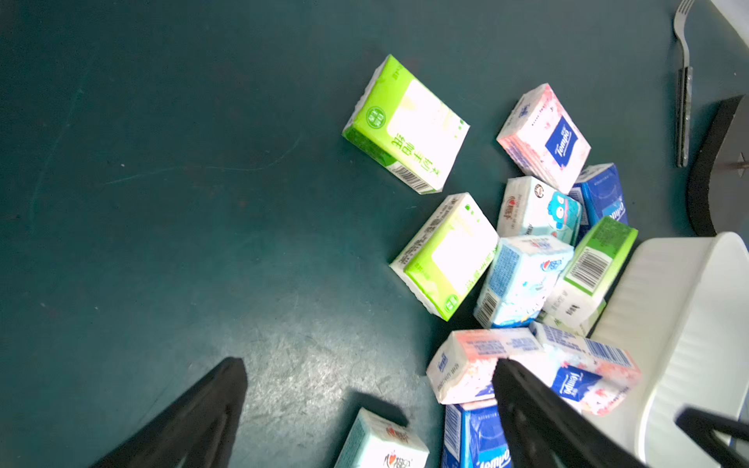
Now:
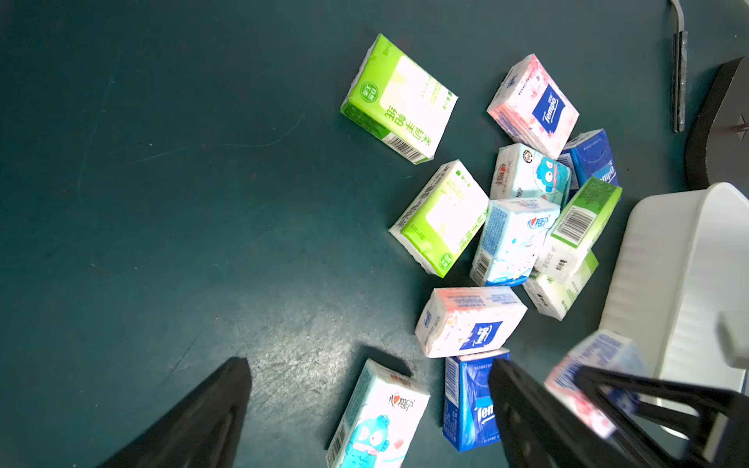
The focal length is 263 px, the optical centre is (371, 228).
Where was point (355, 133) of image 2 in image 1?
[357, 158]
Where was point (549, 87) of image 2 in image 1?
[562, 118]
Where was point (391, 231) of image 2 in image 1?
[392, 266]
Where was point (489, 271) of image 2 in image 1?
[496, 313]
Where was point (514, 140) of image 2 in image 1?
[524, 172]
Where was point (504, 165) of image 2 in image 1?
[513, 198]
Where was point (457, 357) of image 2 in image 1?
[460, 405]
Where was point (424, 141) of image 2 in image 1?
[433, 173]
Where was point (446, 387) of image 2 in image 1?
[445, 435]
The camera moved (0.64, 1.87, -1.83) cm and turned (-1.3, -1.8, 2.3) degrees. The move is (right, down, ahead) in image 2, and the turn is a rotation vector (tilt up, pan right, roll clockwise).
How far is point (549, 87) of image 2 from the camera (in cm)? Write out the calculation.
In image 1: (562, 118)
Lens distortion: small, but non-square pixels can throw off triangulation
Estimated depth ≈ 22.6 cm
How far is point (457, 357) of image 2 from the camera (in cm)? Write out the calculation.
In image 1: (460, 405)
Lens distortion: small, but non-square pixels can throw off triangulation
Estimated depth ≈ 21.6 cm
